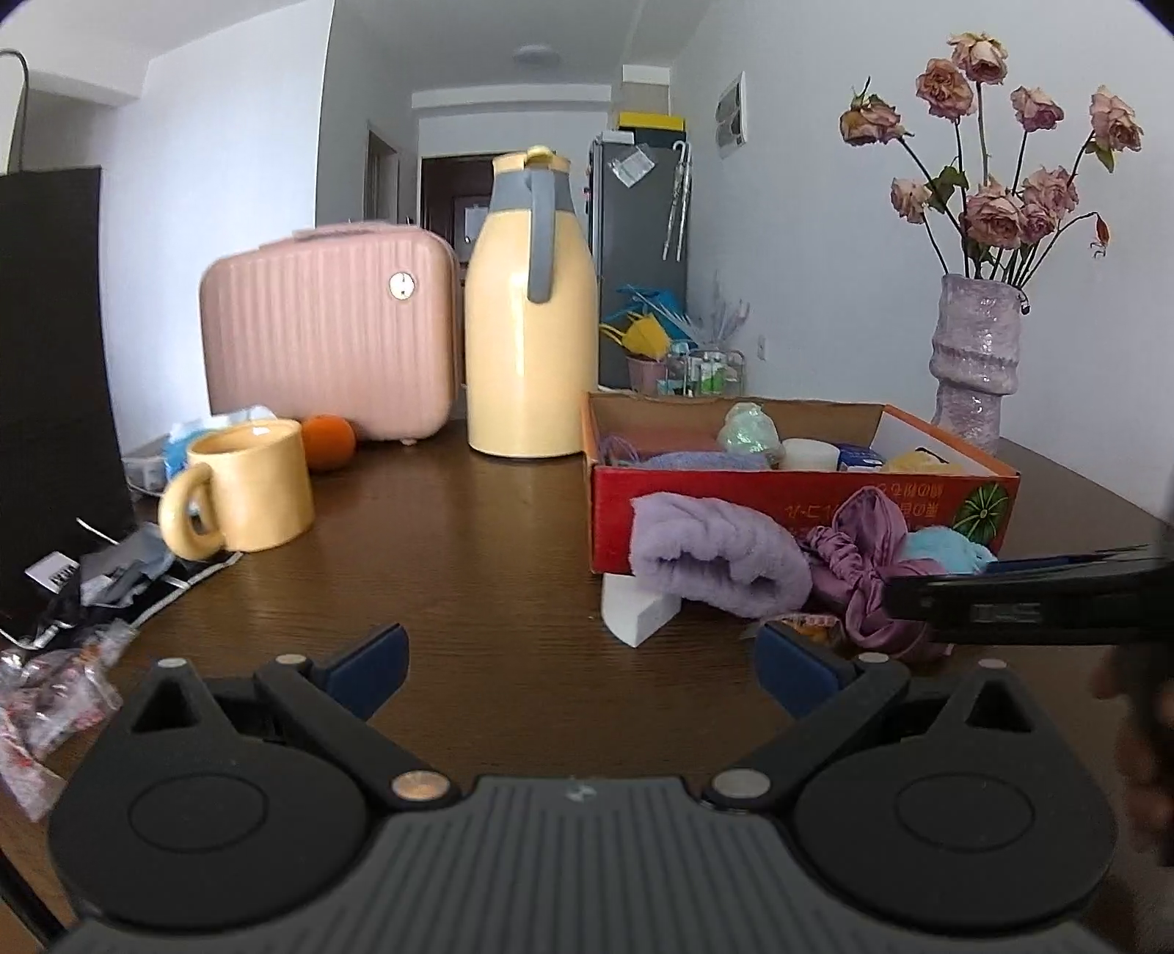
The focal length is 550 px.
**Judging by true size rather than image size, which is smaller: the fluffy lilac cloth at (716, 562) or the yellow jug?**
The fluffy lilac cloth

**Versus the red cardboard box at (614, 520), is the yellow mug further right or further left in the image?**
Left

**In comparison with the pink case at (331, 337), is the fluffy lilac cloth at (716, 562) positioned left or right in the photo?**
Right

